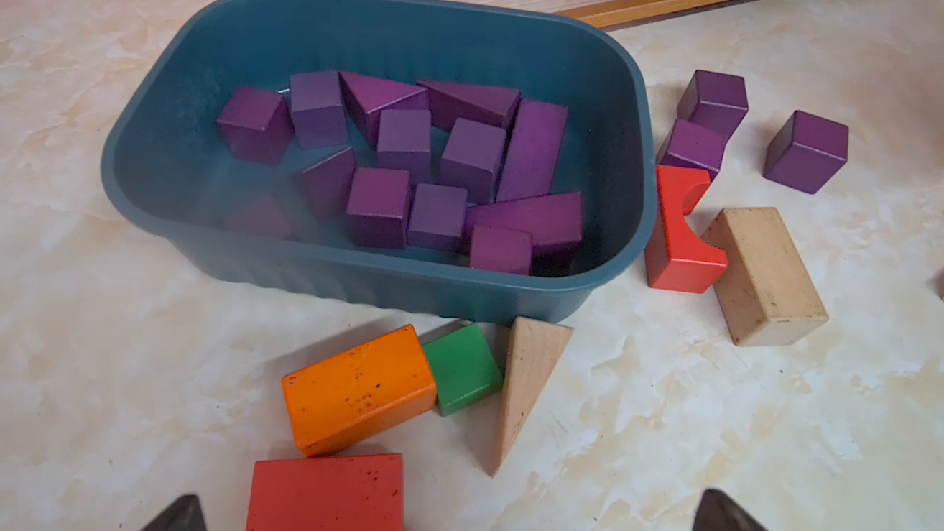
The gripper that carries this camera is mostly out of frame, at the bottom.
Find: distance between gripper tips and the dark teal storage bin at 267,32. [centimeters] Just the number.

27.1

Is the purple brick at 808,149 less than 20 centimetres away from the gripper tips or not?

No

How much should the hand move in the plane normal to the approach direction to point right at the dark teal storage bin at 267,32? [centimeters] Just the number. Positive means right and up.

(-10.3, 6.1)

